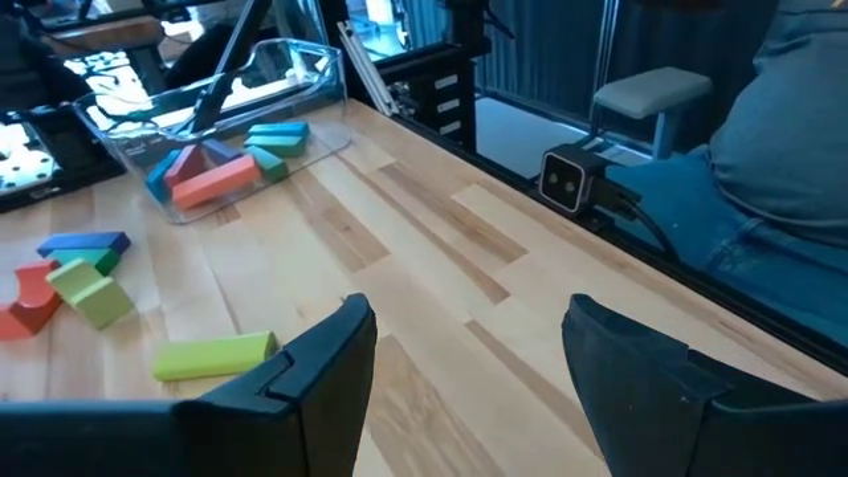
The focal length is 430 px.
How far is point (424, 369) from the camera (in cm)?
27.1
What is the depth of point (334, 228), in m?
0.399
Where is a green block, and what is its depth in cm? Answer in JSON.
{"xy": [212, 355], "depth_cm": 28.0}
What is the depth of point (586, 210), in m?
0.359
